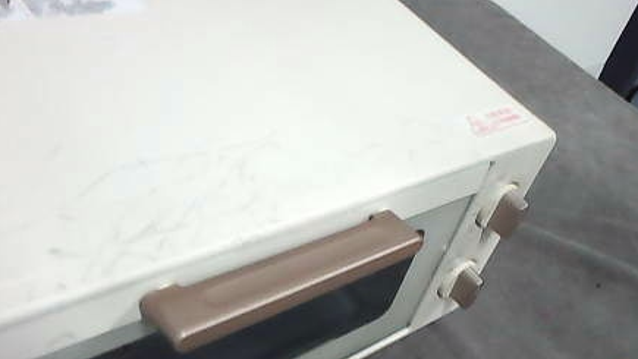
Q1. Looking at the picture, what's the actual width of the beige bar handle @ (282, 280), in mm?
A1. 25 millimetres

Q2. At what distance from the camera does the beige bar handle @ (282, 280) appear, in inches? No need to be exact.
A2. 11 inches.

